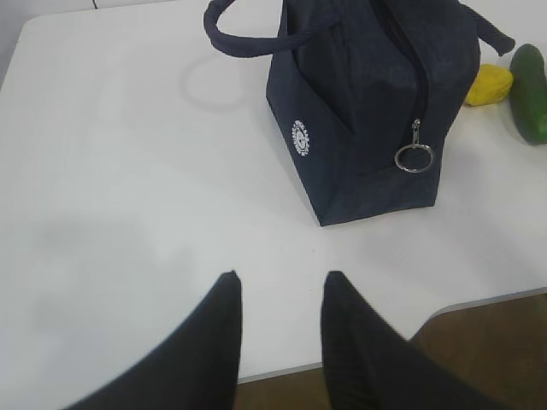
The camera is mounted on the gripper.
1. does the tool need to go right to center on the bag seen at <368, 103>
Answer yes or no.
yes
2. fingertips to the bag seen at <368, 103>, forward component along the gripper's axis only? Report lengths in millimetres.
roughly 196 mm
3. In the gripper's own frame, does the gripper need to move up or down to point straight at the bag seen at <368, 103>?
up
